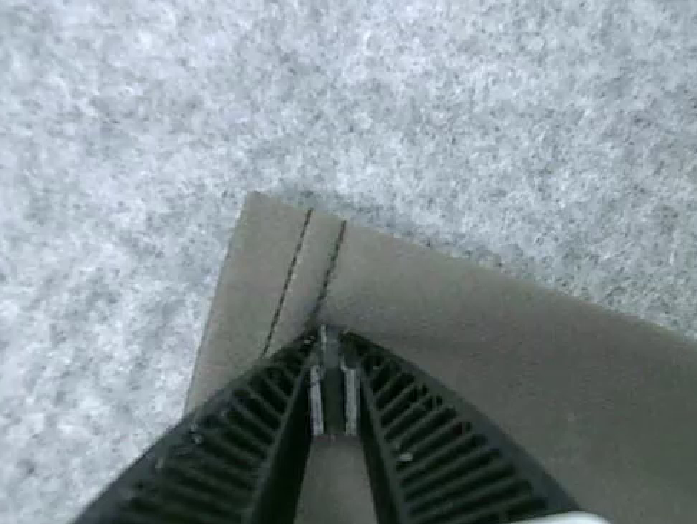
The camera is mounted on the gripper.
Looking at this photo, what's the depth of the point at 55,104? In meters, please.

0.118

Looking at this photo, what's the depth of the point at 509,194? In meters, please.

0.125

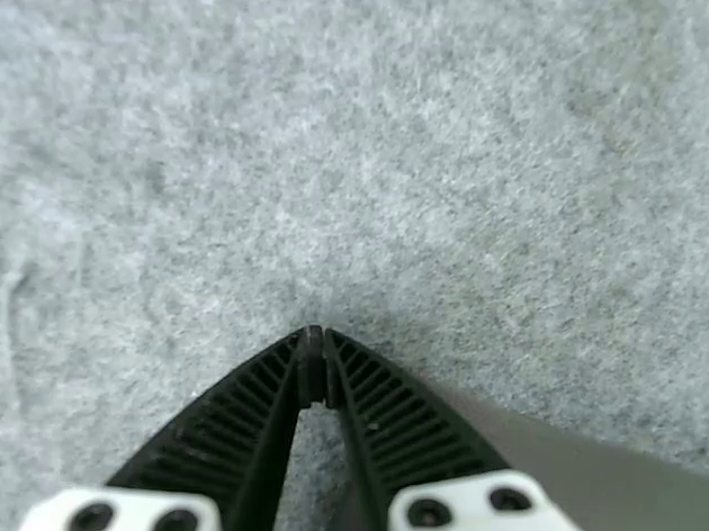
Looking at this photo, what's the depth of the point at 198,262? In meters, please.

0.112

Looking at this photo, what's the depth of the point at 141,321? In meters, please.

0.114

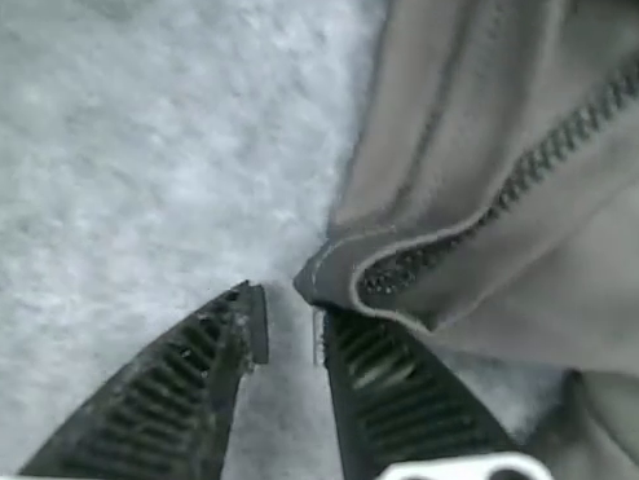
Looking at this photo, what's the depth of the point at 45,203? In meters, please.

0.115

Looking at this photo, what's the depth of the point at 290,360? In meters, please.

0.136

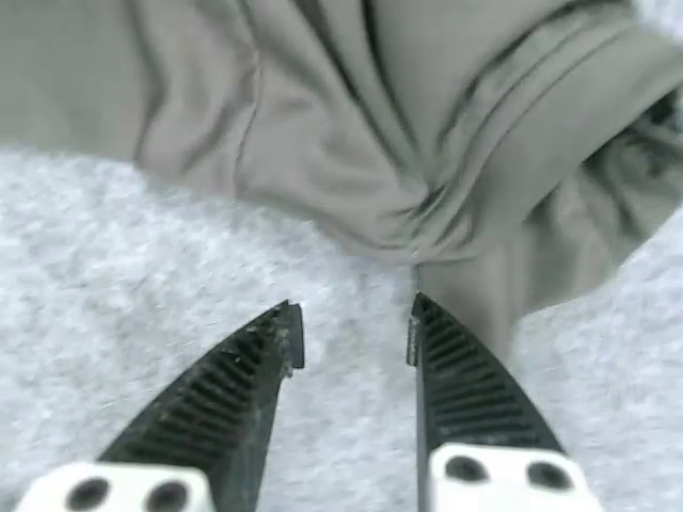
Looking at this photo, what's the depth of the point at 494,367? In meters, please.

0.103

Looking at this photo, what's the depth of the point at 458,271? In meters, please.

0.167

